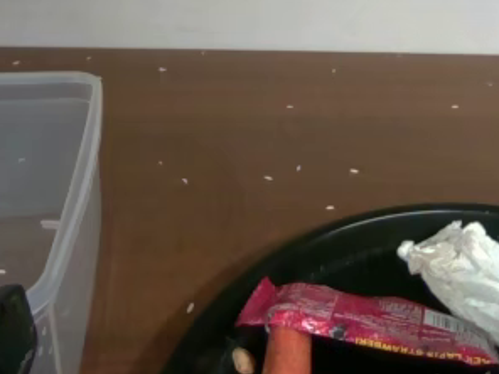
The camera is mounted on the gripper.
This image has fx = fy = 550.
- Next: the shallow black tray at (341, 258) or the red wrapper at (381, 322), which is closer to the camera? Reply in plain English.
- For the shallow black tray at (341, 258) versus the red wrapper at (381, 322), closer to the camera is the red wrapper.
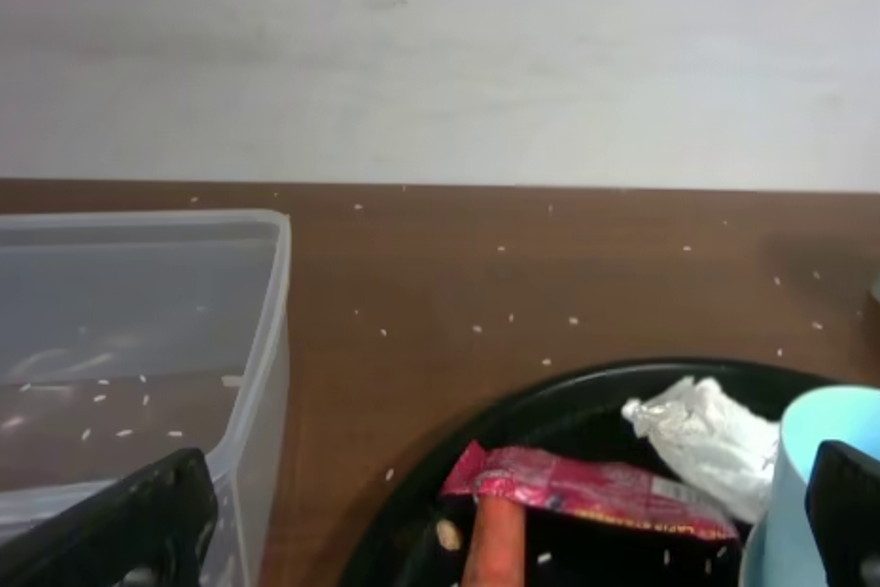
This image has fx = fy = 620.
- Next: the light-blue cup at (875, 419) or the shallow black tray at (563, 419), which is closer to the camera? Reply in plain English.
- For the light-blue cup at (875, 419) versus the shallow black tray at (563, 419), closer to the camera is the light-blue cup.
